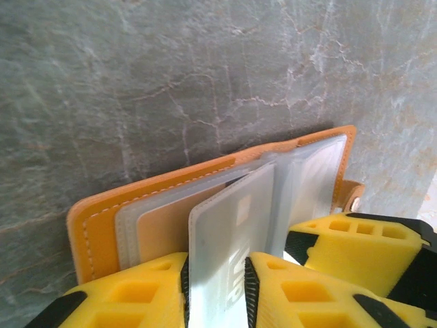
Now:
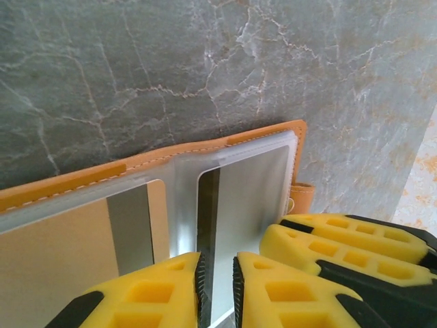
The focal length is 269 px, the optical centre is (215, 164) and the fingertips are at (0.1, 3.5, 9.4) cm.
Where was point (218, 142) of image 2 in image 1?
[292, 142]
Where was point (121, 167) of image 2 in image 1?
[233, 160]
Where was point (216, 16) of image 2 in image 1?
[299, 41]
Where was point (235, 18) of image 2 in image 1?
[311, 41]
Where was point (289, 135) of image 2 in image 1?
[341, 138]
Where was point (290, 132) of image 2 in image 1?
[342, 135]
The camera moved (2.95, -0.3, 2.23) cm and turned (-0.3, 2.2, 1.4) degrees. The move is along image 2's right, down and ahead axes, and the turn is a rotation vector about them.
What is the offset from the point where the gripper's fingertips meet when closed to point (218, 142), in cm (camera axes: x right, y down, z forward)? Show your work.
Same point in image 1: (292, 142)
Lens distortion: small
With the camera's turn undone = (292, 142) rotated by (0.3, -2.2, -1.4) degrees = (280, 139)
Parallax in x = 280 - 218 = 62 px
Pixels from centre = 280 - 215 = 65 px
Depth = (focal length * move right - pixels from centre * move ahead) / parallax = (269 * 2.95 - 65 * 2.23) / 62 = (793.55 - 144.95) / 62 = 648.6 / 62 = 10.5 cm
Right of the camera = (x - centre x) * depth / focal length = (218 - 215) * 10.5 / 269 = 0.1 cm
Down from the camera = (y - centre y) * depth / focal length = (142 - 164) * 10.5 / 269 = -0.9 cm
Offset = (right, down, depth) - fingertips = (0.1, -0.9, 10.5) - (0.1, 3.5, 9.4) = (0.0, -4.4, 1.1) cm
If I closed now, would that point be between the fingertips? no
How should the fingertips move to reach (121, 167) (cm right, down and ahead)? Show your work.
Same point in image 1: (233, 160)
Lens distortion: small
With the camera's turn undone = (233, 160) rotated by (0.3, -2.2, -1.4) degrees = (223, 158)
Parallax in x = 223 - 121 = 102 px
Pixels from centre = 223 - 215 = 8 px
Depth = (focal length * move right - pixels from centre * move ahead) / parallax = (269 * 2.95 - 8 * 2.23) / 102 = (793.55 - 17.84) / 102 = 775.71 / 102 = 7.6 cm
Right of the camera = (x - centre x) * depth / focal length = (121 - 215) * 7.6 / 269 = -2.7 cm
Down from the camera = (y - centre y) * depth / focal length = (167 - 164) * 7.6 / 269 = 0.1 cm
Offset = (right, down, depth) - fingertips = (-2.7, 0.1, 7.6) - (0.1, 3.5, 9.4) = (-2.8, -3.4, -1.8) cm
If I closed now, would that point be between the fingertips? no
